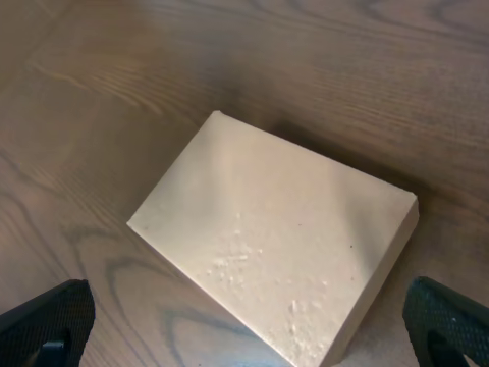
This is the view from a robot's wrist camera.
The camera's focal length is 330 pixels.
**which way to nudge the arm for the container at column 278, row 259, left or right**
Hmm, right.

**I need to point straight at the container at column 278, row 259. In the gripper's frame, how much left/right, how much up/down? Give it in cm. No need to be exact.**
The gripper should go 2 cm to the right and 7 cm down.

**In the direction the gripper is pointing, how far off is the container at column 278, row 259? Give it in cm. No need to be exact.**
12 cm.

